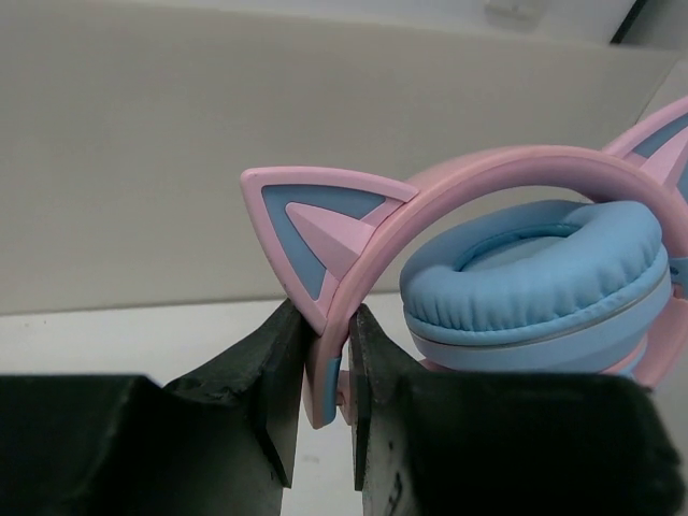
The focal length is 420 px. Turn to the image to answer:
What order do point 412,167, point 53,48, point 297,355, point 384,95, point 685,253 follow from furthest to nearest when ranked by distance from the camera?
1. point 412,167
2. point 384,95
3. point 53,48
4. point 685,253
5. point 297,355

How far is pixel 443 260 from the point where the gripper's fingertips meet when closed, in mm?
44

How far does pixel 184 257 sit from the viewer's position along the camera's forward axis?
694 mm

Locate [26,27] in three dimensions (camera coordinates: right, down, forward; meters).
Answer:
(-0.320, -0.236, 0.422)

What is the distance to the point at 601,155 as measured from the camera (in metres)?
0.13

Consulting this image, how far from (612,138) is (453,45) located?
0.41m

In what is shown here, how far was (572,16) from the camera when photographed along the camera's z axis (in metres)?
0.59

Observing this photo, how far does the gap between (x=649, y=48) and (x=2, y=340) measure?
3.611 feet

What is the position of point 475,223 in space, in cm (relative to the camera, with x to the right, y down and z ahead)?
(4.8, -1.4, 15.3)

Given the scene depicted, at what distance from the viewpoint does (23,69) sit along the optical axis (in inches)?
17.53

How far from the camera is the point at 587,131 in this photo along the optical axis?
28.87 inches

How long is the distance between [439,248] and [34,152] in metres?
0.56

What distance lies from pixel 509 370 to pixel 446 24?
55.0 cm

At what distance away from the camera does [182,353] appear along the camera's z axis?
70.4cm

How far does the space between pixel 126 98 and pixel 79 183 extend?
14.2 centimetres

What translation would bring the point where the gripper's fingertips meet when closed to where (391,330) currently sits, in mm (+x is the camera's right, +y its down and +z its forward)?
(101, 120, 693)

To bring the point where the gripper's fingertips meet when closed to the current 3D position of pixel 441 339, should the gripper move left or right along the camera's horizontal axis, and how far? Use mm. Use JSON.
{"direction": "right", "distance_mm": 36}

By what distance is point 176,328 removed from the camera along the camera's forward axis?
735mm

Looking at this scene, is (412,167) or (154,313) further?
(154,313)

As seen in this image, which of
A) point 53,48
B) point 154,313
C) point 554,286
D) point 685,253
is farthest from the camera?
point 154,313

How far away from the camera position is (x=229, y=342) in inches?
29.13

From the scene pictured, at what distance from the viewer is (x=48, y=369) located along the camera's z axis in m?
0.63

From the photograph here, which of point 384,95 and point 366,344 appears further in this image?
point 384,95

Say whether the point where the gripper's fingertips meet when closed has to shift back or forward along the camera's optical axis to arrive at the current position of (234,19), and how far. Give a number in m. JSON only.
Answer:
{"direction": "forward", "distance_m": 0.313}

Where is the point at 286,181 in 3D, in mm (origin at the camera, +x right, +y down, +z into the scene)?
(-15, -22, 113)

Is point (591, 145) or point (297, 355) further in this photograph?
point (591, 145)

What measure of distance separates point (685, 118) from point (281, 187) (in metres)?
0.14
